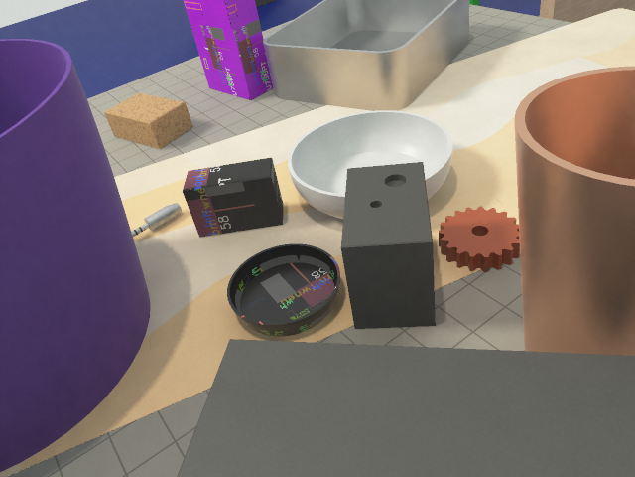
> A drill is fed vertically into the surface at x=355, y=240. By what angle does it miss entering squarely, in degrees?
2 deg
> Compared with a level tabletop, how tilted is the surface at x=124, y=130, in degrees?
90 deg
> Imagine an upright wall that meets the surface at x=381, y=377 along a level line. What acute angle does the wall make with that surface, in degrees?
90 deg
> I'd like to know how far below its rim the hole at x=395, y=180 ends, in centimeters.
0.3 cm
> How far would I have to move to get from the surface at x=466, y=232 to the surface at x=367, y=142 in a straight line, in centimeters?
11.7 cm
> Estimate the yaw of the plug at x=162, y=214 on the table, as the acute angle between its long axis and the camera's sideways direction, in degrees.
43 deg
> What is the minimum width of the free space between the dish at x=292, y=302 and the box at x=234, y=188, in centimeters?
3.4 cm
